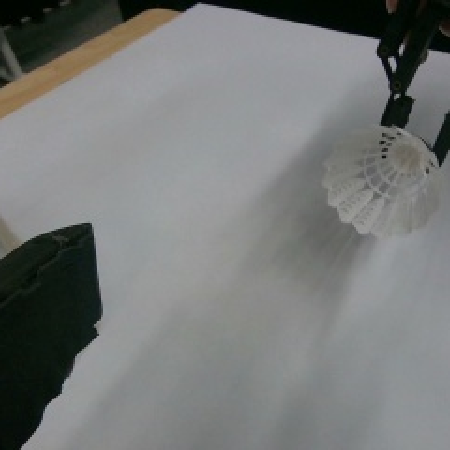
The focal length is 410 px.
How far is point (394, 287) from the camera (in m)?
0.29
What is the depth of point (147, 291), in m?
0.28
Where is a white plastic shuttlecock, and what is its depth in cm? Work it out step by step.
Position in the image: (381, 177)
Endpoints: (323, 181), (435, 181)
Size in the image = 435 - 323 = 112 px
Actual size: about 6.3 cm
Distance = focal length * actual size / size in the image = 410 * 6.3 / 112 = 23.1 cm
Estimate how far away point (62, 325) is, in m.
0.08
